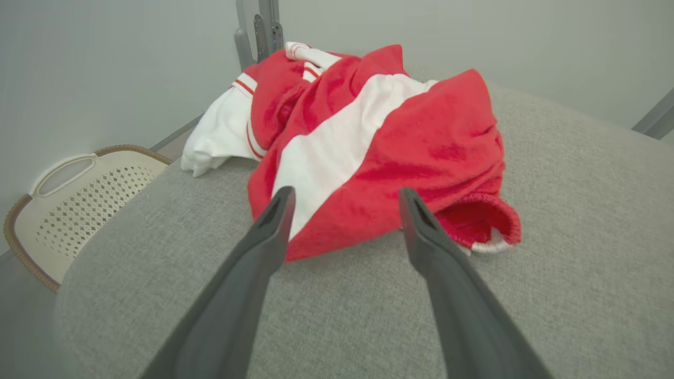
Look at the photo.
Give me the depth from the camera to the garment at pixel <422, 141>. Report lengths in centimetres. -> around 16.9 centimetres
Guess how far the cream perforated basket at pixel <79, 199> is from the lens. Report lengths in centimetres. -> around 46.9 centimetres
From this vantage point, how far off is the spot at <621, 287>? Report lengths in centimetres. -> around 16.5 centimetres
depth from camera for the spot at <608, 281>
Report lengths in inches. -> around 6.6 inches
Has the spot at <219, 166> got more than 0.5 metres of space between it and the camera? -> no
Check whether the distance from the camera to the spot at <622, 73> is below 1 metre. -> yes
